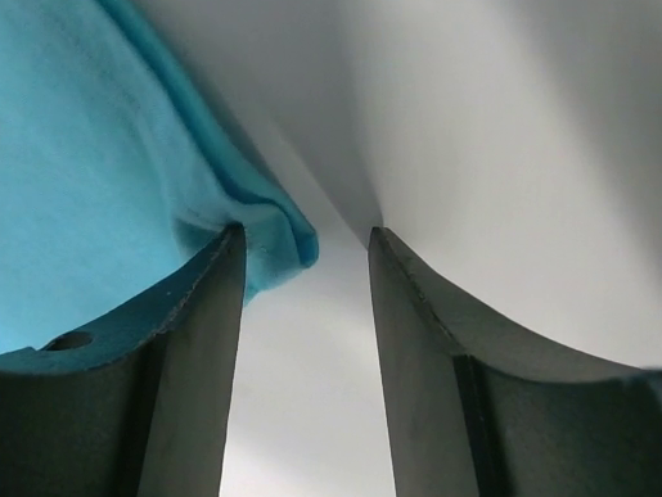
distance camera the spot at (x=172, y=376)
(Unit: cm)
7.7 centimetres
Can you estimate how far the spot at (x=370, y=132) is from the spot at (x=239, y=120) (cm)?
3.4 centimetres
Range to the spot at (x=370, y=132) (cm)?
12.9 centimetres
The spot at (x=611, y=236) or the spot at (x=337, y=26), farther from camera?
the spot at (x=611, y=236)
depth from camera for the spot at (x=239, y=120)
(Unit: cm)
12.8 centimetres
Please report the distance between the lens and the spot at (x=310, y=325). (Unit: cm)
15.8 centimetres
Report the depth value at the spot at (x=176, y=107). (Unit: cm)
13.2 centimetres
